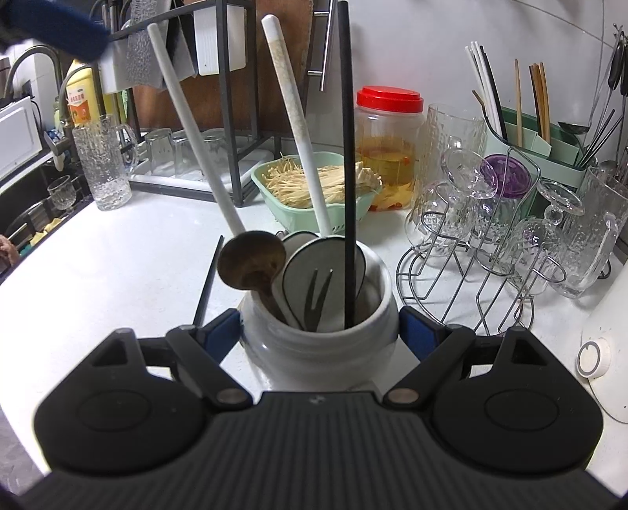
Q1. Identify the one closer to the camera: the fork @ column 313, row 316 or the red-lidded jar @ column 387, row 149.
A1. the fork

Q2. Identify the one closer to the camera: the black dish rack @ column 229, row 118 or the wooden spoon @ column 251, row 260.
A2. the wooden spoon

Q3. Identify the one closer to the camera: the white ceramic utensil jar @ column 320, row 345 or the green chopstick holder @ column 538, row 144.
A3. the white ceramic utensil jar

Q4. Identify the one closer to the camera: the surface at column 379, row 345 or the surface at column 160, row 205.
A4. the surface at column 379, row 345

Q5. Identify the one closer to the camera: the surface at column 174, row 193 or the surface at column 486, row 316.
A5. the surface at column 486, row 316

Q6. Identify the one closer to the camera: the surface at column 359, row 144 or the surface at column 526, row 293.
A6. the surface at column 526, row 293

